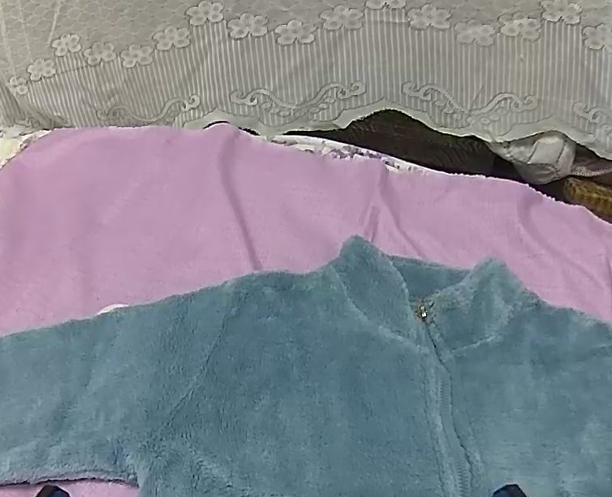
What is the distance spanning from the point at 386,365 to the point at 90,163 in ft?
1.399

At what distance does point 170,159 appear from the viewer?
0.525m

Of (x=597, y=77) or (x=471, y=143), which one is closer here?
(x=597, y=77)

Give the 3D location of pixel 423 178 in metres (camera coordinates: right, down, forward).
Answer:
(0.123, -0.077, 0.516)

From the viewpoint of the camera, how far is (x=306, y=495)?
0.714ft

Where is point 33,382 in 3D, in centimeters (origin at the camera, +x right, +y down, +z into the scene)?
(-16.4, 7.4, 26.1)

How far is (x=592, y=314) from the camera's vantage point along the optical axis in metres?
0.364

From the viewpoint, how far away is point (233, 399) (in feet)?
0.848

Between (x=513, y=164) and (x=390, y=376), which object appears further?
(x=513, y=164)

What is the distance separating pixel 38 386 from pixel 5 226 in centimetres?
26.6

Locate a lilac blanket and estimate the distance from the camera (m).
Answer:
(204, 226), 0.424 m

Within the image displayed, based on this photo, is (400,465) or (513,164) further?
(513,164)

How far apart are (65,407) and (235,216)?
22.9cm

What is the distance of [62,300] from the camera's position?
34.7cm

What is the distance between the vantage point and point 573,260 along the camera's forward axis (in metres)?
0.410

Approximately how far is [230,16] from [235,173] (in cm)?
25.8

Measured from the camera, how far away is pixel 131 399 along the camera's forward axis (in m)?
0.248

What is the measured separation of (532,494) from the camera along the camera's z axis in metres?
0.228
